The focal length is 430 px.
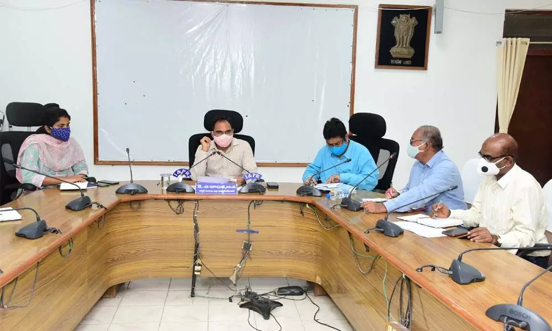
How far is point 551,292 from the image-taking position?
1301 mm

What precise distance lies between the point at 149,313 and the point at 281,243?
944 mm

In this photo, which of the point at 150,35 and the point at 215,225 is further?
the point at 150,35

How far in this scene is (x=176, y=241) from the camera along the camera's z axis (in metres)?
2.90

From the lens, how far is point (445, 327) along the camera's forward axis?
57.9 inches

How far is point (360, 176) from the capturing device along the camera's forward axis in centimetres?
321

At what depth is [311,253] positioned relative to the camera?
9.62ft

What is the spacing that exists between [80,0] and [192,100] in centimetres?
139

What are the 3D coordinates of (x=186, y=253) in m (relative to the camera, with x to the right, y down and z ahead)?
(-0.60, 0.60, 2.91)

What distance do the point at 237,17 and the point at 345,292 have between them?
9.74ft

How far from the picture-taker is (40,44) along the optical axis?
13.5 feet

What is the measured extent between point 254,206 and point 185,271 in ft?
2.11

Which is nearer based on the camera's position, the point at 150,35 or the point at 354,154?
the point at 354,154

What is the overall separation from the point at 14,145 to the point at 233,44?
7.08 ft

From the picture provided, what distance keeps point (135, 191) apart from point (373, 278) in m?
1.61

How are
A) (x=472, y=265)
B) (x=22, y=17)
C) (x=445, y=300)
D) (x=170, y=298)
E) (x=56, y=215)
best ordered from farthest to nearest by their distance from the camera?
(x=22, y=17) → (x=170, y=298) → (x=56, y=215) → (x=472, y=265) → (x=445, y=300)

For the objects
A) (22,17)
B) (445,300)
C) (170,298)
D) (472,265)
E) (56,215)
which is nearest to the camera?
(445,300)

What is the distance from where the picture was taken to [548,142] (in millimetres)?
4961

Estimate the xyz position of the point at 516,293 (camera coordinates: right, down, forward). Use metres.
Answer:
(0.72, 0.38, 1.29)

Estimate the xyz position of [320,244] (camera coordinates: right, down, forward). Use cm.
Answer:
(30, 53, 289)

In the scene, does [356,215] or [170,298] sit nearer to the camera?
[356,215]

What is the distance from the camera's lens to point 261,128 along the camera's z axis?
14.7 feet

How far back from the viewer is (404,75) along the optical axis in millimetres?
4578
